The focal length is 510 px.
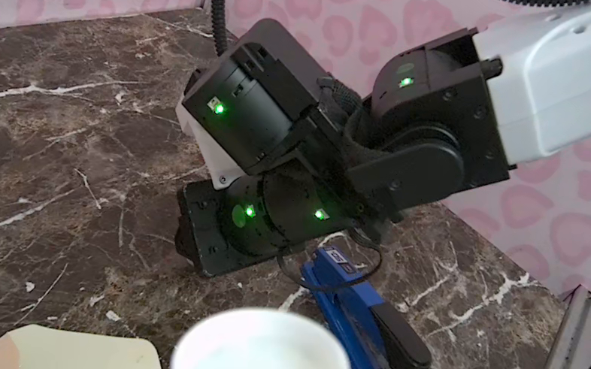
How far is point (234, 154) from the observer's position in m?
0.29

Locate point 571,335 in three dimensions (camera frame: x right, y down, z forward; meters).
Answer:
(0.316, 0.165, 0.618)

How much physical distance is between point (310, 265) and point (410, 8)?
0.41m

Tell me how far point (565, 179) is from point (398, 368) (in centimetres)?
40.4

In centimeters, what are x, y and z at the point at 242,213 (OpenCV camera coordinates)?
(-3.9, 1.8, 34.4)

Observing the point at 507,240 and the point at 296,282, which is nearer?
the point at 296,282

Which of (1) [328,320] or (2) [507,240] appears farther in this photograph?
(2) [507,240]

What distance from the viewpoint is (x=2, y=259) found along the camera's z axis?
1.276ft

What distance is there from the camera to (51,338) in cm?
35.6

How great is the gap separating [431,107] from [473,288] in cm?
41.5

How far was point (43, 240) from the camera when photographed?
416 millimetres

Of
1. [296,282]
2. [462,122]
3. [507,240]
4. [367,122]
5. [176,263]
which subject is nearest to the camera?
[462,122]

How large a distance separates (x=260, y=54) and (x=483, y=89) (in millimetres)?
109

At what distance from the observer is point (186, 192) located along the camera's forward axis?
356 mm

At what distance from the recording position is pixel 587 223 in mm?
689

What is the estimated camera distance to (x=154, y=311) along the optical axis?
413mm

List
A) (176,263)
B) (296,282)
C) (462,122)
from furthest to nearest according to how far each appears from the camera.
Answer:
(296,282), (176,263), (462,122)

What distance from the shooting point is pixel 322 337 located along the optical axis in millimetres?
70

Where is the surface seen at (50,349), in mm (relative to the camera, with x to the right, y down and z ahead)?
(-178, 111, 349)

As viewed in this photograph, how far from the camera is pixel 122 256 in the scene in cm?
43.7

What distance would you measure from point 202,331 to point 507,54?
21.5 cm

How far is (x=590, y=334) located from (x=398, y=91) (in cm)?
52.0

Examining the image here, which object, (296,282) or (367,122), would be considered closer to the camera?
(367,122)
